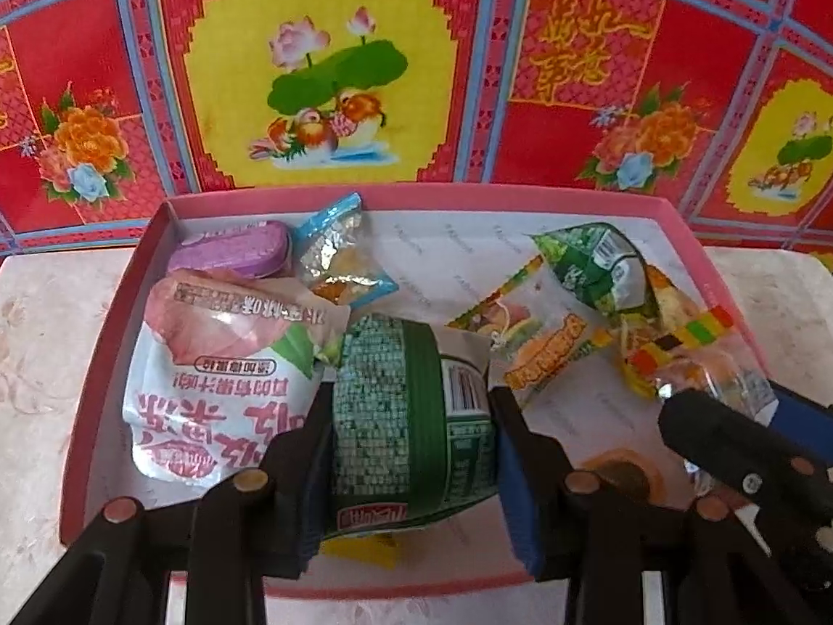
Measure the width of the green snack packet near 415,459 from the image.
0.04 m
So which is further, the small sweet near 254,249 or the green snack packet near 415,459?
the small sweet
Where along the depth axis is the snack tray near 448,242, counting from the camera?
0.23 m
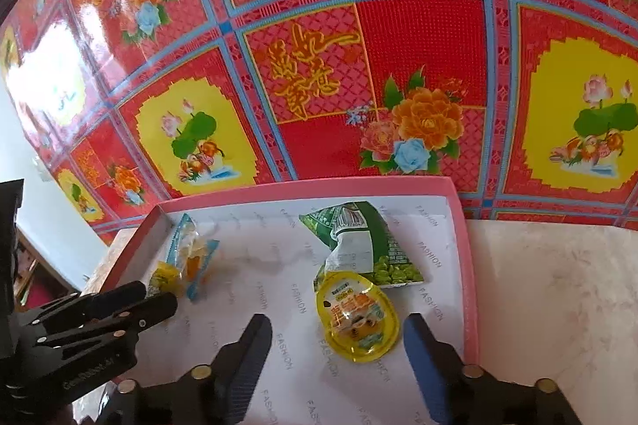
Measure the width of the yellow egg-shaped snack pack near 359,317 from the image.
0.04 m
Where along the depth axis is the yellow egg-shaped snack pack near 359,317, counting from the camera?
0.13 m
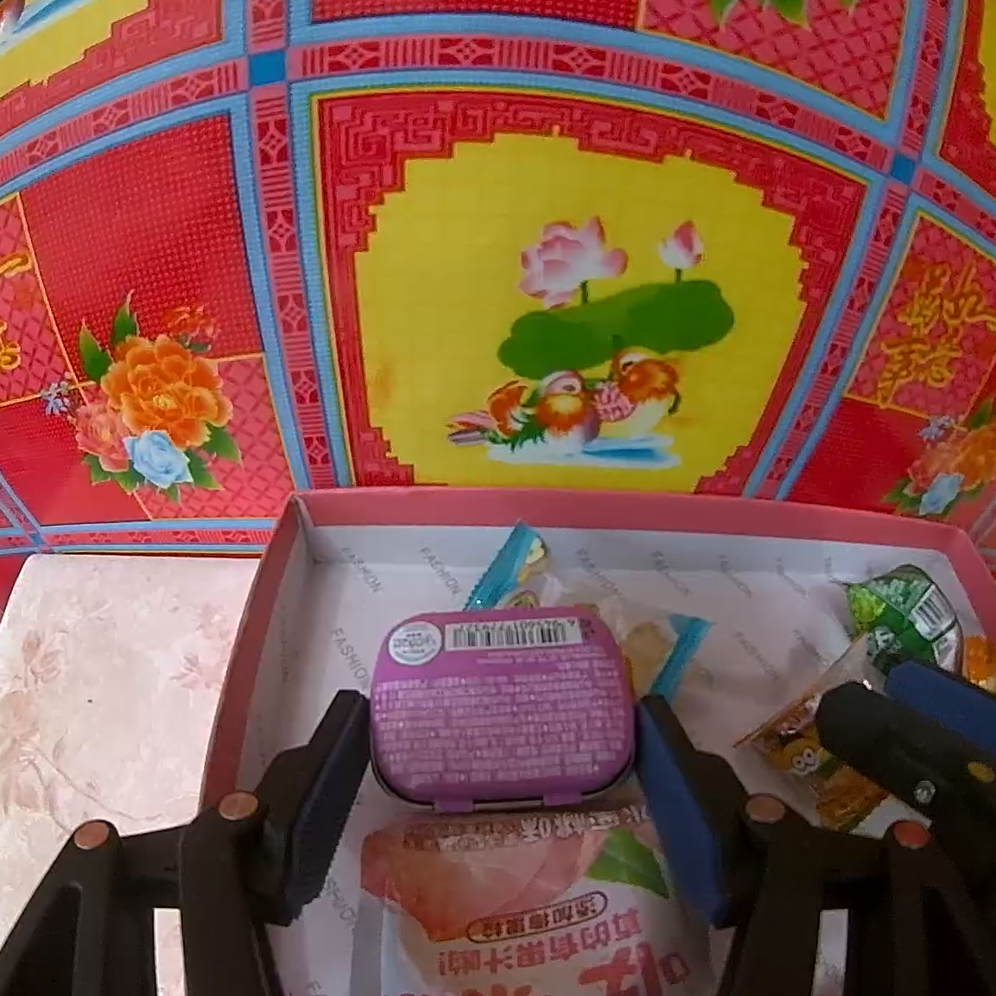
Measure the width of the purple tin near 507,707 from the image.
0.06 m
Where along the depth axis is the purple tin near 507,707, counting from the camera?
0.11 m
